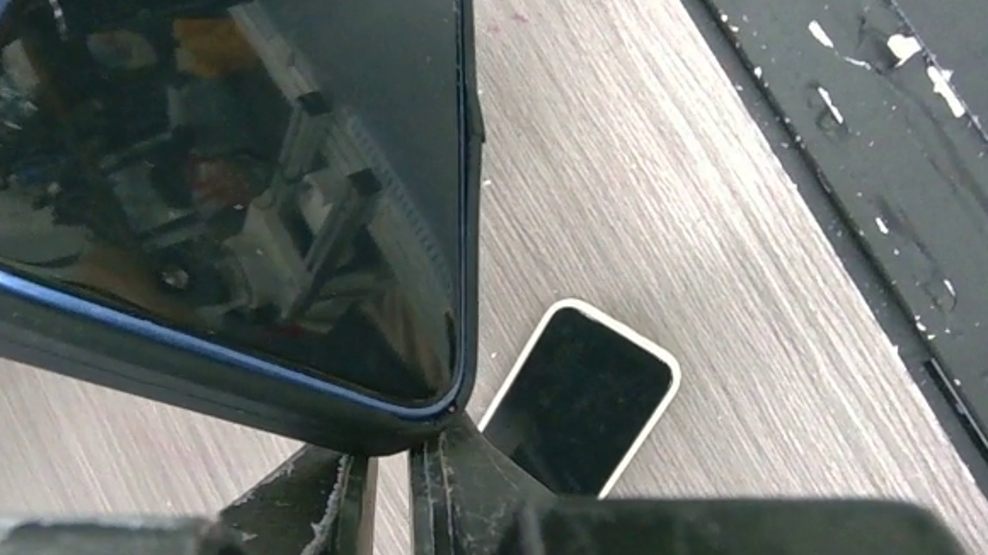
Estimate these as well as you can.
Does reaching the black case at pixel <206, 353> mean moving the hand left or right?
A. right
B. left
B

